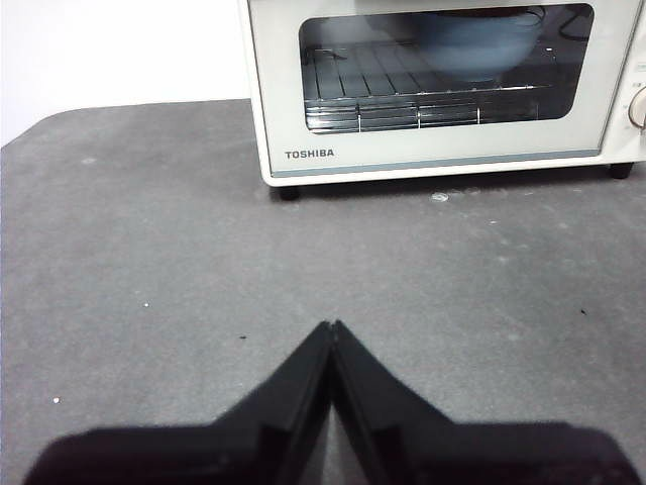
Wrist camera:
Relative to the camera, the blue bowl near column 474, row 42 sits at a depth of 0.35 meters.
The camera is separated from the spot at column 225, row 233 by 0.39 meters.
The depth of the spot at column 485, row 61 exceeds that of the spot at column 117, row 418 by 0.11 meters.
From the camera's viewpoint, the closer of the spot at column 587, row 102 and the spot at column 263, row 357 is the spot at column 263, row 357.
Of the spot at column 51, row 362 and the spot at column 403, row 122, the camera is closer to the spot at column 51, row 362.
